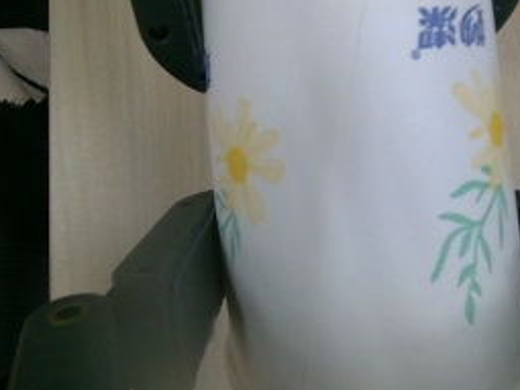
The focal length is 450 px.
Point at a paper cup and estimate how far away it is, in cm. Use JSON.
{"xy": [382, 346], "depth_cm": 5.8}
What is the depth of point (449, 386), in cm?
5.9
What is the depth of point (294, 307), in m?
0.061
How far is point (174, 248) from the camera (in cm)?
6.7
